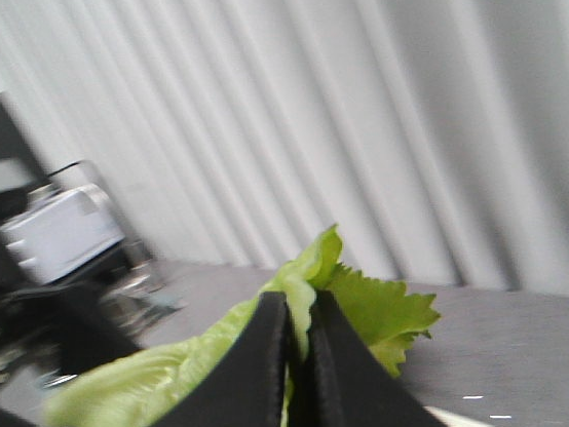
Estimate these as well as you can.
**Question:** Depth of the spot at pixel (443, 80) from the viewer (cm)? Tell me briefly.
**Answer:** The spot at pixel (443, 80) lies at roughly 67.2 centimetres from the camera.

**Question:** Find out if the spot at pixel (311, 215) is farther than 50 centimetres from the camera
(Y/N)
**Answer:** Y.

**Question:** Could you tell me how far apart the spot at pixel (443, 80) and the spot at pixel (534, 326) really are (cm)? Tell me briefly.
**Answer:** Going straight from the spot at pixel (443, 80) to the spot at pixel (534, 326) covers 34.9 centimetres.

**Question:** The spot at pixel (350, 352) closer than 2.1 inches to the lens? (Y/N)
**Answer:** N.

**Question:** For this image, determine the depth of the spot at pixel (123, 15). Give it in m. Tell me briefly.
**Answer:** The spot at pixel (123, 15) is at a depth of 1.113 metres.

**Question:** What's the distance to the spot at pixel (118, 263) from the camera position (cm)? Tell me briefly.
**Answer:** Seen from the camera, the spot at pixel (118, 263) lies at a depth of 160.5 centimetres.

